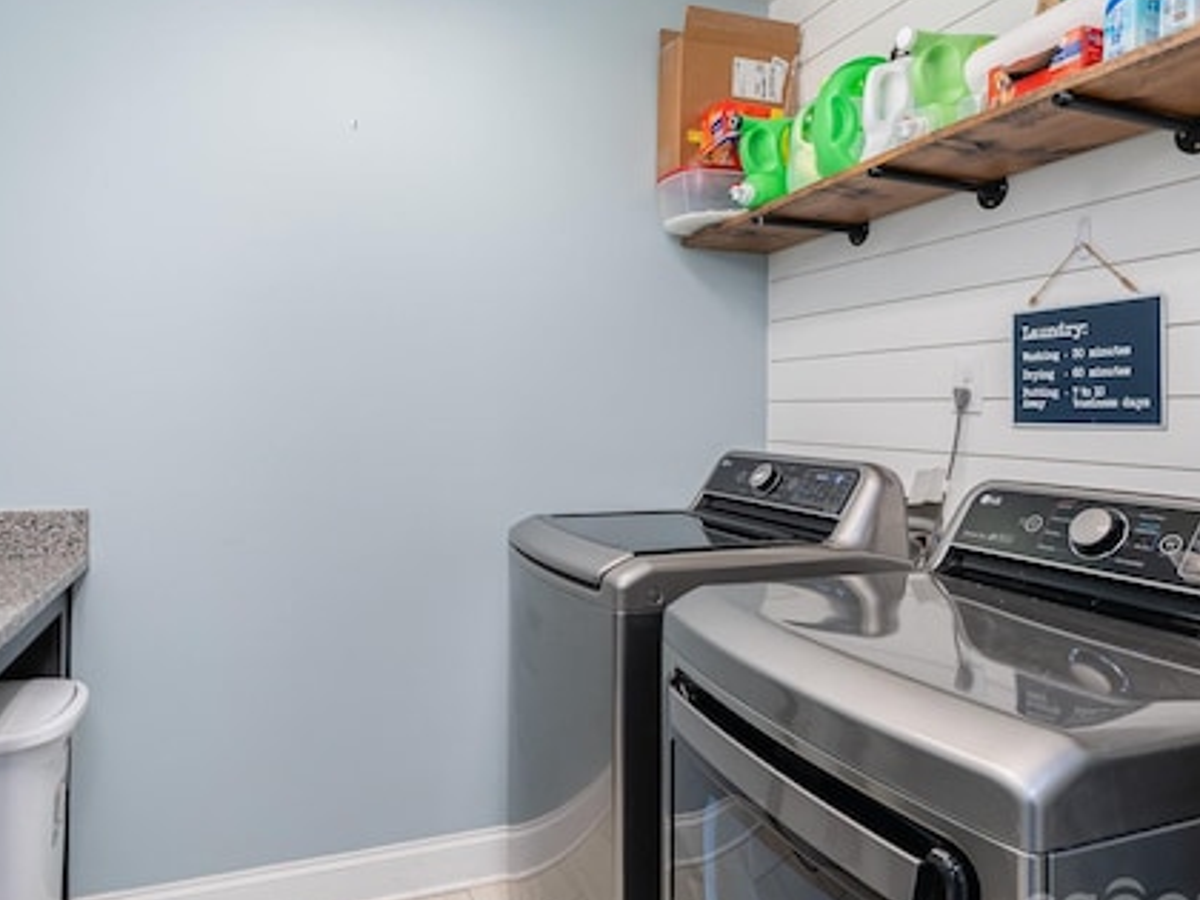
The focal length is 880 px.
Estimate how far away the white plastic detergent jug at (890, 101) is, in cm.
171.2
